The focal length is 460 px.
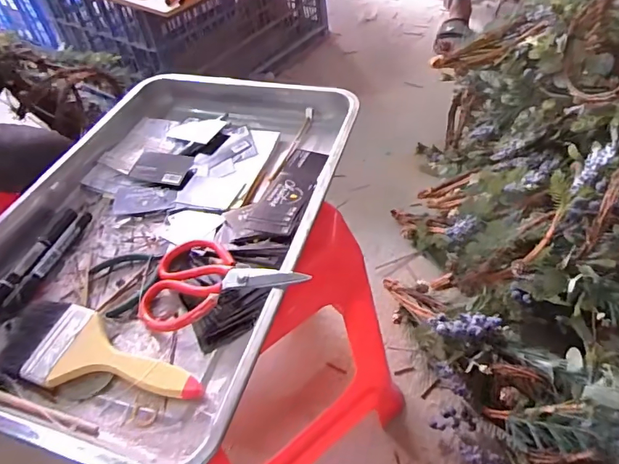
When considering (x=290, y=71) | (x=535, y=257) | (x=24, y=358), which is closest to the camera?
(x=24, y=358)

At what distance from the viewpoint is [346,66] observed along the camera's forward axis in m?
1.713

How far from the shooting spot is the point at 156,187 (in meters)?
0.575

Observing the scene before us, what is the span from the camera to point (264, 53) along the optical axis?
1619mm

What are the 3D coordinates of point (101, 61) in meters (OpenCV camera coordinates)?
(-0.495, -0.409, 1.061)

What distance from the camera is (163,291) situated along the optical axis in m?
0.472

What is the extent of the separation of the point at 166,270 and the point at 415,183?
0.853 metres

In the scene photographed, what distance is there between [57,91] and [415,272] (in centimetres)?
88.0

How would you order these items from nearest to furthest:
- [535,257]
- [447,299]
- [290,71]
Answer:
1. [535,257]
2. [447,299]
3. [290,71]

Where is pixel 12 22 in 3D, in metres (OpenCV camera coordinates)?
(-1.183, -0.838, 1.763)

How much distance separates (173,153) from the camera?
61.7 centimetres

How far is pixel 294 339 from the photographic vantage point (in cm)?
85.9

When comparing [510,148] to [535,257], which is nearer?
[535,257]

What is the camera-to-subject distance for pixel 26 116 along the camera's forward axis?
1044 mm

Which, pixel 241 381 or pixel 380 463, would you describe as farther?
pixel 380 463

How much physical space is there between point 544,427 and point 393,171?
75.1 centimetres

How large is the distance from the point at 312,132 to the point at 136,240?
0.268 m

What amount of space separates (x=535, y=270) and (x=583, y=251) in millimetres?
87

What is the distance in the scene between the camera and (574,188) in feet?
2.291

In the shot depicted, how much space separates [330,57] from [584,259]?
4.195 feet

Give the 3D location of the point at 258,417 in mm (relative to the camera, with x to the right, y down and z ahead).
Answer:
(-87, 314, 815)

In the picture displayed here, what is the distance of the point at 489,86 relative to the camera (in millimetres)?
1048

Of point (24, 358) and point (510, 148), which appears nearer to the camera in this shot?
point (24, 358)
